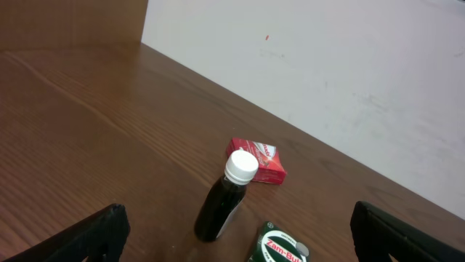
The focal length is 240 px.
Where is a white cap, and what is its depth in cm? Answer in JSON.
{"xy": [241, 168], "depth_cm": 21.7}
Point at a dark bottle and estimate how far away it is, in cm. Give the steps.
Pixel: (227, 193)
Opposite edges: (211, 188), (239, 204)
Size in pixels = √((239 − 211)² + (204 − 188)²) = 32 px
Physical size ≈ 3.2 cm
Distance = focal length × physical size ÷ size in pixels = 240 × 3.2 ÷ 32 = 24.0 cm
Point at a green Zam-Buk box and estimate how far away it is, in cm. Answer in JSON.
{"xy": [277, 248], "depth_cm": 26.2}
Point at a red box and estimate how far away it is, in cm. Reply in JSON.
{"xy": [272, 173], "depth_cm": 37.6}
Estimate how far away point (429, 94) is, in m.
0.492
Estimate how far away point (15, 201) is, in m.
0.228
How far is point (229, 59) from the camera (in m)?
0.636
